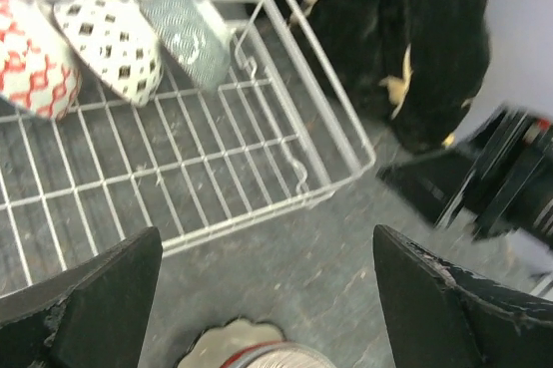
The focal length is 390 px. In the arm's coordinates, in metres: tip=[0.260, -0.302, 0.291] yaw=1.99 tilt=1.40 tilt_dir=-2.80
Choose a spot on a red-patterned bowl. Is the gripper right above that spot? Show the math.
Red-patterned bowl: pixel (2, 36)
Spot straight below the gripper: (150, 332)
Gap right in the picture ≈ -0.158 m
Gap up in the picture ≈ 0.184 m
Picture right, in the arm's axes = (cos(yaw), sin(yaw)) = (cos(1.99), sin(1.99)) = (-0.407, 0.913)
Picture up, in the arm's axes = (-sin(yaw), cos(yaw)) = (-0.913, -0.407)
Move = gap right × picture right + gap up × picture up = -0.158 × (-0.407, 0.913) + 0.184 × (-0.913, -0.407) = (-0.104, -0.219) m
New position = tip + move = (0.260, -0.302) + (-0.104, -0.219) = (0.156, -0.521) m
Distance to move = √((-0.104)² + (-0.219)²) = 0.242 m
Lined up (within 0.02 m)? 0.242 ≥ 0.02, so no
